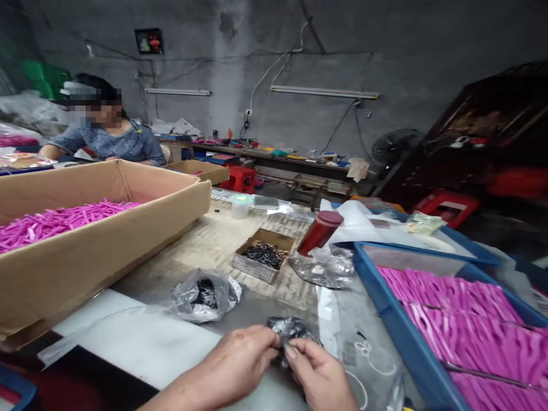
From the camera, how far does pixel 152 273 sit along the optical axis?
377 millimetres

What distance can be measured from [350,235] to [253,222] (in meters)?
0.333

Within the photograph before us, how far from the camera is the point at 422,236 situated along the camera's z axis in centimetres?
81.1

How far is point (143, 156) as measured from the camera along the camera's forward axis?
1.109 meters

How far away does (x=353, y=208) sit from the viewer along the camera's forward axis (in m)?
0.778

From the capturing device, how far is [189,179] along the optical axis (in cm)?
48.1

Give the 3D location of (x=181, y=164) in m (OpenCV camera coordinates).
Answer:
(-0.790, -0.471, 1.415)

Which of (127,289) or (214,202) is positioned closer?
(127,289)

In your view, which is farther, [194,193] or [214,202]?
[214,202]

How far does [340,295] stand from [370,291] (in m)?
0.076

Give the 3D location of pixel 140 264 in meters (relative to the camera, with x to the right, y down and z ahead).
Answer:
(-0.319, 0.189, 0.370)

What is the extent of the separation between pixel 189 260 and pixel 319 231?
362mm

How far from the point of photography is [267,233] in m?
0.552

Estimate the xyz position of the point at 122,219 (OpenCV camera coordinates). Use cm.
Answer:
(-22.9, 2.8, 23.1)

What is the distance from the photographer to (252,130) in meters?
2.882

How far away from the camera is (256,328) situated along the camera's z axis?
9.36 inches

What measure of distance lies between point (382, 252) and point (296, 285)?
29.2 cm

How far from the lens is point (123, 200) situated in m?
0.568

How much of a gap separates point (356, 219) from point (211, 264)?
1.828ft

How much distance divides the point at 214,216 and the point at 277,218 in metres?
0.263
